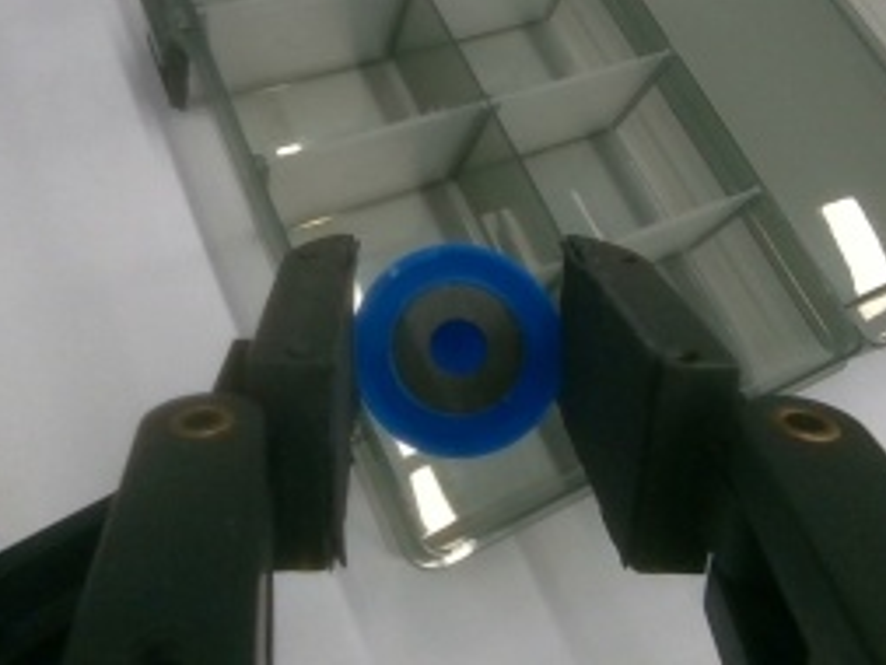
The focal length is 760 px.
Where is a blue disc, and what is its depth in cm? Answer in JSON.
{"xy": [464, 271], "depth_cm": 8.9}
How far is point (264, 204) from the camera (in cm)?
17.8
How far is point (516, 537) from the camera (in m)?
0.198
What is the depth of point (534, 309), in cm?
8.9
